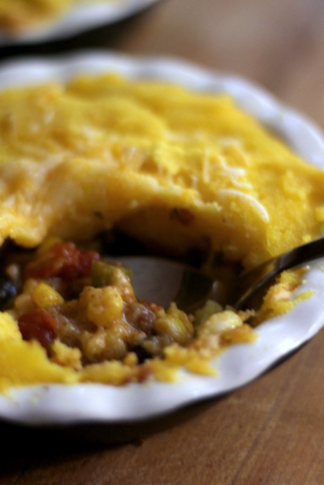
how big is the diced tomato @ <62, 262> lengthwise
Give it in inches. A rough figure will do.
1 inch.
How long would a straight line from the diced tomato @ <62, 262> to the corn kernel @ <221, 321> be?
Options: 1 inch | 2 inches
2 inches
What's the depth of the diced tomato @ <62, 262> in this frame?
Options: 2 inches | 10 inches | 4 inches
10 inches
